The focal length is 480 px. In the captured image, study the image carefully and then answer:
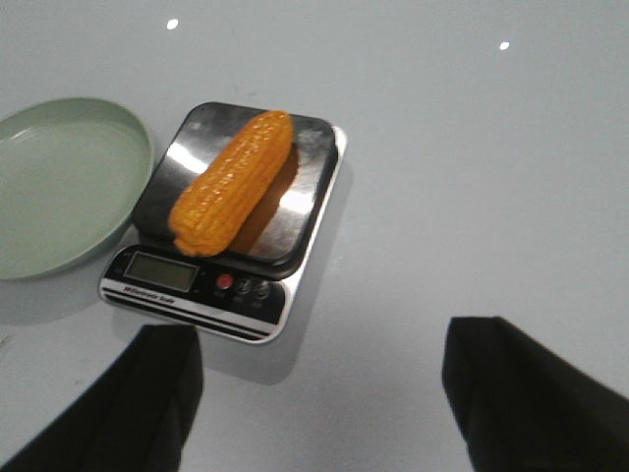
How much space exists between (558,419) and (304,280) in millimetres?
291

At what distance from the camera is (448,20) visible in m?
0.514

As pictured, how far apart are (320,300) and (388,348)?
0.060 m

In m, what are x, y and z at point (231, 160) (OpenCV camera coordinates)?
(-0.056, -0.045, 0.341)

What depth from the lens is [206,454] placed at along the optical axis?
1.031 ft

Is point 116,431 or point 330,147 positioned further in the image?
point 330,147

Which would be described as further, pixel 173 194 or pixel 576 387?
pixel 173 194

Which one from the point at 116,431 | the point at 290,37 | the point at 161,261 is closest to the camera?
the point at 116,431

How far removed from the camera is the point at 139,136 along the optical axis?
1.464ft

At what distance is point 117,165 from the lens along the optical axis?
44.4cm

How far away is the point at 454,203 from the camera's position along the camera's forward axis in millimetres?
393

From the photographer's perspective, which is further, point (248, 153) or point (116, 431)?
point (248, 153)

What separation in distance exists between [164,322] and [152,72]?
0.290m

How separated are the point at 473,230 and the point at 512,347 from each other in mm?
288

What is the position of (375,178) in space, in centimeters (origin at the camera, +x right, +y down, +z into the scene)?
(5.5, -3.9, 41.3)

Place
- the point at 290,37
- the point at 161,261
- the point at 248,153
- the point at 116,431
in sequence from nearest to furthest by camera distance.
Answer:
the point at 116,431 < the point at 248,153 < the point at 161,261 < the point at 290,37

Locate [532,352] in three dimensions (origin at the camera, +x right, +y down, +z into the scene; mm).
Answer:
(44, 26, 98)

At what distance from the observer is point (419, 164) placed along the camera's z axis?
1.368 ft

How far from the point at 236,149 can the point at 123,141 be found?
0.542 ft

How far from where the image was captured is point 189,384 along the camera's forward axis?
98 millimetres

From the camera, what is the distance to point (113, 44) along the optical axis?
0.554 m

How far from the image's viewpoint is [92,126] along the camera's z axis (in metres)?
0.468

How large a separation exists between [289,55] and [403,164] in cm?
18.7
